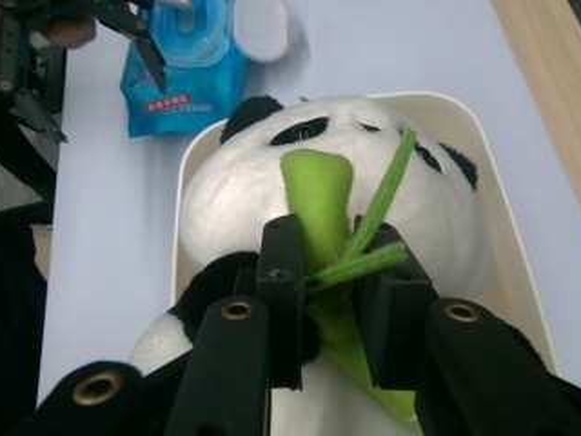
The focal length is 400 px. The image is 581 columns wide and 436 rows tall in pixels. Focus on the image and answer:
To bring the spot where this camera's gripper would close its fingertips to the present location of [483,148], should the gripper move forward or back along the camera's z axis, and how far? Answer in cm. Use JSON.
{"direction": "forward", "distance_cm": 11.0}

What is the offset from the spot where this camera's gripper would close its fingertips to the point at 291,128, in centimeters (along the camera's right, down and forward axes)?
(-0.7, -4.6, 5.9)

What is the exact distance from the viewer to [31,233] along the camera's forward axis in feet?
1.792

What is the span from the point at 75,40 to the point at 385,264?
34.3 centimetres

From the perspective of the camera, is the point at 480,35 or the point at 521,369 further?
the point at 480,35

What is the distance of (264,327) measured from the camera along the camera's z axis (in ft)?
0.211

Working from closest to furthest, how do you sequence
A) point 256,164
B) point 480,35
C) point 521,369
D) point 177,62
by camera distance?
point 521,369
point 256,164
point 177,62
point 480,35

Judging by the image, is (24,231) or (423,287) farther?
(24,231)

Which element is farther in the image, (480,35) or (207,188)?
(480,35)

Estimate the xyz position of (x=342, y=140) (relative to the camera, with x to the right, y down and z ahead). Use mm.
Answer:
(20, -29, 149)

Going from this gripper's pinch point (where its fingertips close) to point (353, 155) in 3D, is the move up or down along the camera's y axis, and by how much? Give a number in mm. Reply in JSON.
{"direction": "up", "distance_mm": 29}

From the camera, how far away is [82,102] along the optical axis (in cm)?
46.4

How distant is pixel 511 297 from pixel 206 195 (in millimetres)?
171

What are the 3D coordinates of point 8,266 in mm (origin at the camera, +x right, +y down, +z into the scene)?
(-358, 61, 494)

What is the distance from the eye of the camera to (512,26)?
0.441m

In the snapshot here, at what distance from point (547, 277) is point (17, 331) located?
22.24 inches

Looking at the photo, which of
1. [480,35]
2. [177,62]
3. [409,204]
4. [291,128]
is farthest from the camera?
[480,35]

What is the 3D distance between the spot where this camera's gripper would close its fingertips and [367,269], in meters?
0.031

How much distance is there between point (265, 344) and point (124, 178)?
0.405 meters

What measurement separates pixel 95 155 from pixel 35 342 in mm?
241

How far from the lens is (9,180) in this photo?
1284mm

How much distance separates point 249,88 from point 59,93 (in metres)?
1.186

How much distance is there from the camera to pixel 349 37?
446 mm

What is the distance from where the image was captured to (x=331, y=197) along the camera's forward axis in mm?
115

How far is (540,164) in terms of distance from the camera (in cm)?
36.8

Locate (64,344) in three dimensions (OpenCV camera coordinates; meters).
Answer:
(-0.212, 0.119, 0.366)

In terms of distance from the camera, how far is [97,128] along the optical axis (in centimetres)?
44.9
